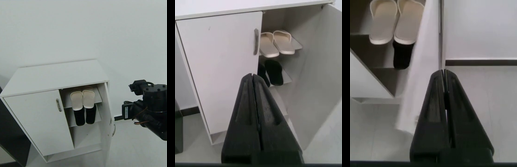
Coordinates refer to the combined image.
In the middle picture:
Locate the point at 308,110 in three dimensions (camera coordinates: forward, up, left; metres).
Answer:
(0.845, -0.143, -0.264)

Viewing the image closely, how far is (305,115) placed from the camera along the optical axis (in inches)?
35.00

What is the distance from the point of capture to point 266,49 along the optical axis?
687mm

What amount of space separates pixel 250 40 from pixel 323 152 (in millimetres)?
904

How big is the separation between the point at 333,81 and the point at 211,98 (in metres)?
0.518

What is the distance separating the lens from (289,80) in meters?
0.911

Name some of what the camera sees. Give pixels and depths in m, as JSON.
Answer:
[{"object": "shut door", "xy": [222, 60], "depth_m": 0.555}]

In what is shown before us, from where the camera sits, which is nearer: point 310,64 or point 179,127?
point 310,64

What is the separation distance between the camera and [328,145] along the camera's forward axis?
1083mm

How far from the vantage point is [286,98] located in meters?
1.028

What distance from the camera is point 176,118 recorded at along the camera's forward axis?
933 millimetres

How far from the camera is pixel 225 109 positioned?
0.757 m

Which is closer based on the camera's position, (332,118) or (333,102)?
(333,102)

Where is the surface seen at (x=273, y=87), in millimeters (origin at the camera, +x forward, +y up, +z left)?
(1145, -30, -106)

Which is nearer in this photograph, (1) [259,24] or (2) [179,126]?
(1) [259,24]

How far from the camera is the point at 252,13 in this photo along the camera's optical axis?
483 mm

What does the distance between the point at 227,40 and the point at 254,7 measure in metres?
0.130

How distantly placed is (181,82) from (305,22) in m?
0.772
